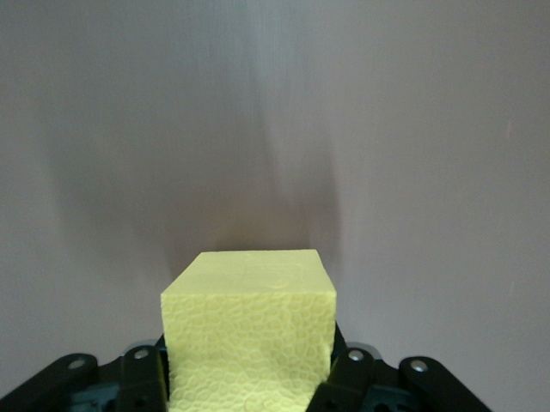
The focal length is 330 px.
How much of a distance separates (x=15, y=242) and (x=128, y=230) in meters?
0.058

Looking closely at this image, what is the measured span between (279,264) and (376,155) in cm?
8.1

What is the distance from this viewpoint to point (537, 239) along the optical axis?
0.190 meters

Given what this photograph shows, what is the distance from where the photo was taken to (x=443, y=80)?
0.176 m

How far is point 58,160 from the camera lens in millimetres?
168

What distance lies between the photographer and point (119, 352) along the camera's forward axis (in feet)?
0.597

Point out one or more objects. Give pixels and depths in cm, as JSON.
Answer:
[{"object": "yellow block", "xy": [249, 335], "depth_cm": 11.3}]

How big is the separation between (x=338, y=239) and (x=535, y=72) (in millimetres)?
139

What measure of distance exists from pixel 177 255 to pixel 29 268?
0.078m

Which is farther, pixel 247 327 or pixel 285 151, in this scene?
pixel 285 151

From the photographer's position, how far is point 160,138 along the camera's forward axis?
6.71 inches

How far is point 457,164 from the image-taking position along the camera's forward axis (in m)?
0.182

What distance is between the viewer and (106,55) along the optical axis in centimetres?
16.4

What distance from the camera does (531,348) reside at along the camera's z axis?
198 millimetres

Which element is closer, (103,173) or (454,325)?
(103,173)

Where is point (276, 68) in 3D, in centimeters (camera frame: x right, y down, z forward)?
(-0.1, -7.3, 17.0)

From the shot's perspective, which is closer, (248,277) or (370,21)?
(248,277)

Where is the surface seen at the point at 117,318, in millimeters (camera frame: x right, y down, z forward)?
(-87, 59, 180)
